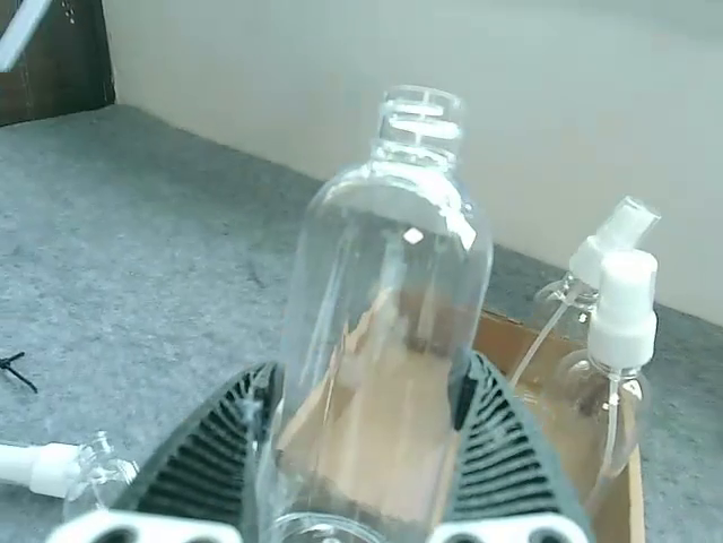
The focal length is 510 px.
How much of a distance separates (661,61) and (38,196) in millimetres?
532

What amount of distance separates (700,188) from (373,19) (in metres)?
0.313

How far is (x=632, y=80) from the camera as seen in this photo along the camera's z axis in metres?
0.386

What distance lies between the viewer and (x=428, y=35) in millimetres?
452

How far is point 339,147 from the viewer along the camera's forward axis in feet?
1.796

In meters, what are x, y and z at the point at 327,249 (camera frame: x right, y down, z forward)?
(-0.012, -0.006, 0.125)

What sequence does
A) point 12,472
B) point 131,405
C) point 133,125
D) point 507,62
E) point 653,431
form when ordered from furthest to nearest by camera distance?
1. point 133,125
2. point 507,62
3. point 653,431
4. point 131,405
5. point 12,472

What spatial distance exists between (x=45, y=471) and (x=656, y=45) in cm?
45.7

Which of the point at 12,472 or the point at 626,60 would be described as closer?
the point at 12,472

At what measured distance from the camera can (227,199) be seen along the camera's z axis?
19.94 inches

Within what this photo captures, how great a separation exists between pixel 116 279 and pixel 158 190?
15.7 centimetres

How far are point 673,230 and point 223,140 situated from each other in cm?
49.9

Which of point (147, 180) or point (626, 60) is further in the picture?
point (147, 180)

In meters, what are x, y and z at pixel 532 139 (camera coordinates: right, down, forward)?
(0.137, -0.115, 0.442)

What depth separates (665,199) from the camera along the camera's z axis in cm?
40.7

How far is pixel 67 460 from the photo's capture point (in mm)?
234

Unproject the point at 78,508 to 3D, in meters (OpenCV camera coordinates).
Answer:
(-0.132, 0.105, 0.227)

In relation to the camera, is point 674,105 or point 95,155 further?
point 95,155

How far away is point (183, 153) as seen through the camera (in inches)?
23.27

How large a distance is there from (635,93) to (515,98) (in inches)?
3.62

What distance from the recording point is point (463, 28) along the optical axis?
434 millimetres

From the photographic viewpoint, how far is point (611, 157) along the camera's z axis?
0.416 m

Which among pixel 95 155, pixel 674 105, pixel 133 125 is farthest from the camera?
pixel 133 125
